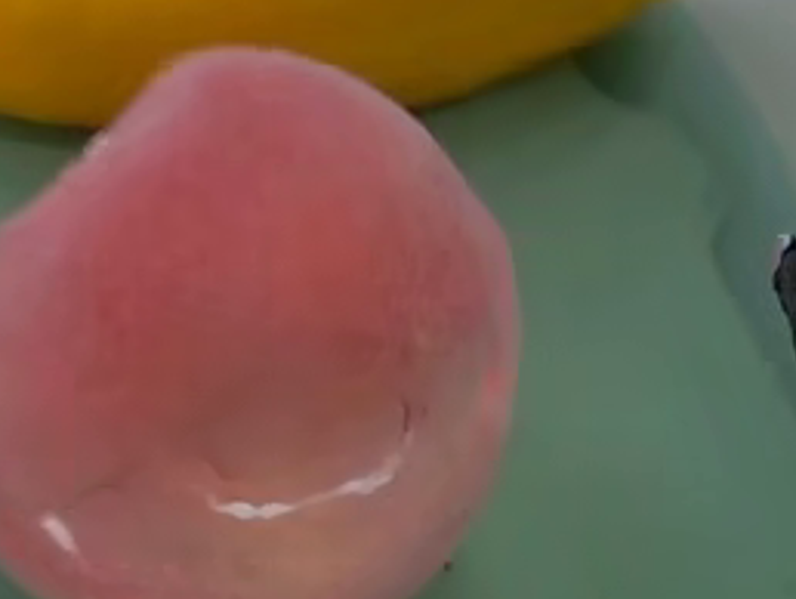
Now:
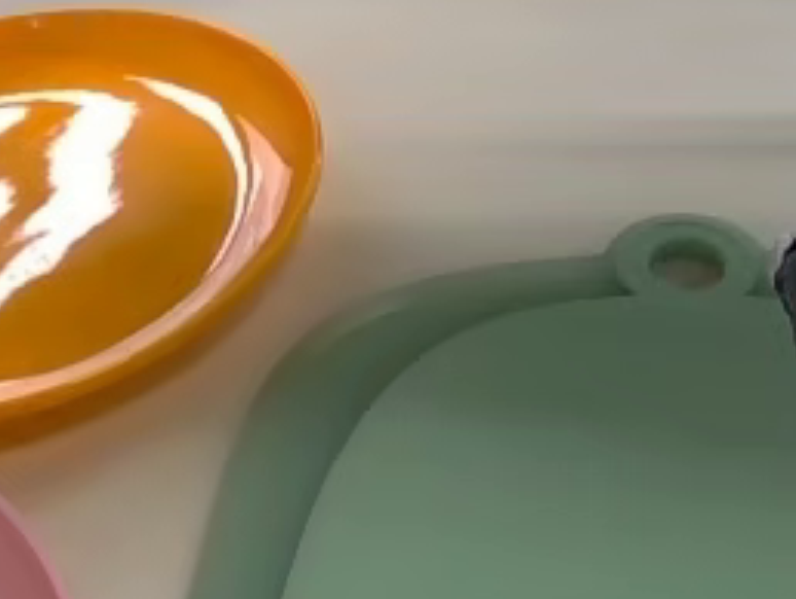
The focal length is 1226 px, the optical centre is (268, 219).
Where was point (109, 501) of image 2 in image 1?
out of view
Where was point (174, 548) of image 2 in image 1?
out of view
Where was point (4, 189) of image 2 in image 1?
out of view
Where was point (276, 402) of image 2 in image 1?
out of view
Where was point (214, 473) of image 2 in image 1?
out of view
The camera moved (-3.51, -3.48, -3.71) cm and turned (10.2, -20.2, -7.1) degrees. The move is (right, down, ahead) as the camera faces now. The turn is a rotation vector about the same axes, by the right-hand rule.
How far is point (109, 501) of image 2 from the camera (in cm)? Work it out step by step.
Same point in image 1: out of view, so can't triangulate
Depth ~ 27.4 cm
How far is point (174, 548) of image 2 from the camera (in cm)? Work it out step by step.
Same point in image 1: out of view, so can't triangulate
Depth ~ 26.0 cm
